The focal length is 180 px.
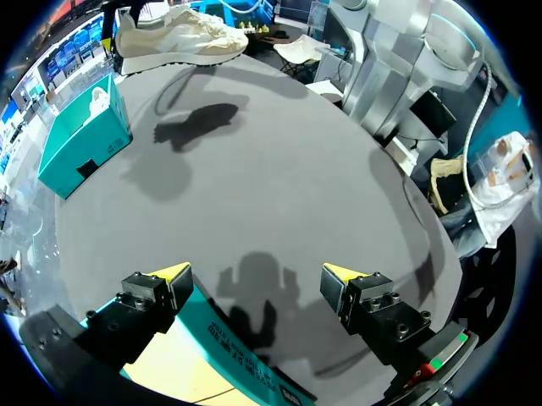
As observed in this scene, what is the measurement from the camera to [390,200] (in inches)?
15.00

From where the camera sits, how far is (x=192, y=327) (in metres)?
0.139

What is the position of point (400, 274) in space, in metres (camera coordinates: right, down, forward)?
(0.316, 0.168, 0.303)

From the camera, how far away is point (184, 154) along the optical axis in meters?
0.372

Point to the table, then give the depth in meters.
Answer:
(279, 186), 0.362 meters

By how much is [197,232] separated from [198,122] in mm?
294

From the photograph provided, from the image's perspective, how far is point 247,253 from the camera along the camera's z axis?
0.990 feet

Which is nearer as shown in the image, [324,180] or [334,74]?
[324,180]

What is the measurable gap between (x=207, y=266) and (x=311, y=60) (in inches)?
81.87

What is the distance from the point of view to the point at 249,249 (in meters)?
0.305

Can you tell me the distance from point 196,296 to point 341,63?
1.412 m

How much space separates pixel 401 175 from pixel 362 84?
1.636 feet

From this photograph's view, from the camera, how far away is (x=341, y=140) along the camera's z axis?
1.447 feet

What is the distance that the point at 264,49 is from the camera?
2.246m

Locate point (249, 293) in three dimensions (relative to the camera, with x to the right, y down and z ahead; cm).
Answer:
(-2.7, 15.2, 27.3)

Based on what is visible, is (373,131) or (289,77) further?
(373,131)

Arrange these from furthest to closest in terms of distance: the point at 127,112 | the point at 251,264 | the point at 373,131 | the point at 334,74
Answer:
1. the point at 334,74
2. the point at 373,131
3. the point at 127,112
4. the point at 251,264

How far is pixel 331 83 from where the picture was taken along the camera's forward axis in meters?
1.004

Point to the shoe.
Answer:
[178, 38]
